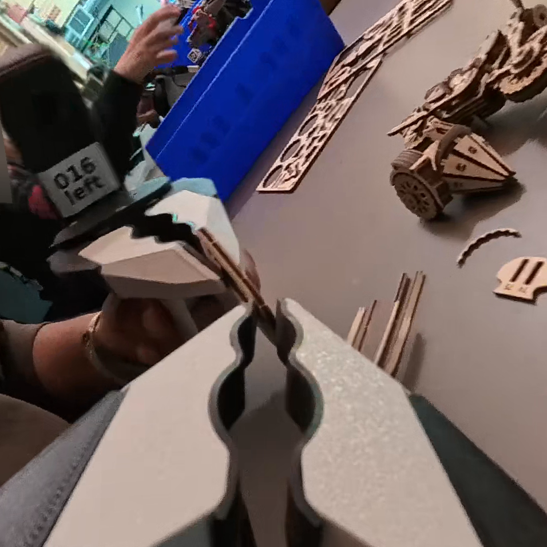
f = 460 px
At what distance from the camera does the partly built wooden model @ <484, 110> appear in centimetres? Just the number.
29.9
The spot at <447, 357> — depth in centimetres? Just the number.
22.4
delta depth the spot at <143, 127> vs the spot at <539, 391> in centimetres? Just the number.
116.6
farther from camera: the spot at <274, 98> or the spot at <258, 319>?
spot at <274, 98>
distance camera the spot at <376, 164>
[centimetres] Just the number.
39.7
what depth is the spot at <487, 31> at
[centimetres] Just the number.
39.1
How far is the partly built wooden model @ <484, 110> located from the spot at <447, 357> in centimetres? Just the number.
16.2
